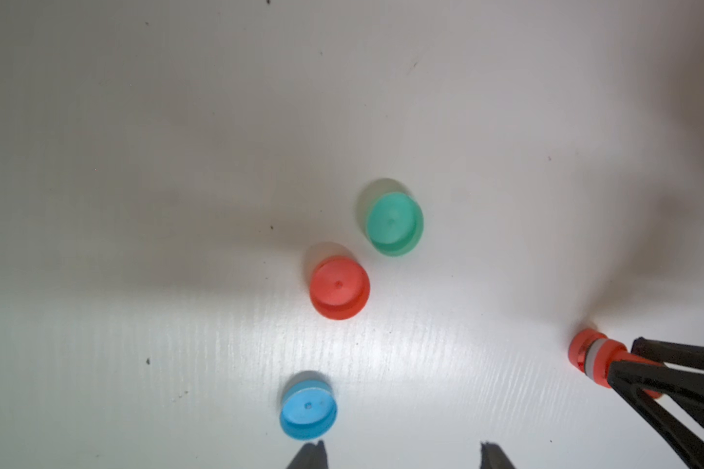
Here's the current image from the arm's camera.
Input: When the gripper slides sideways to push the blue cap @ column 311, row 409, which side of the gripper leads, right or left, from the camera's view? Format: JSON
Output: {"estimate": "left"}
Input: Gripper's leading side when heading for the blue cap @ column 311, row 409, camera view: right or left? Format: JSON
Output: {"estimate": "left"}
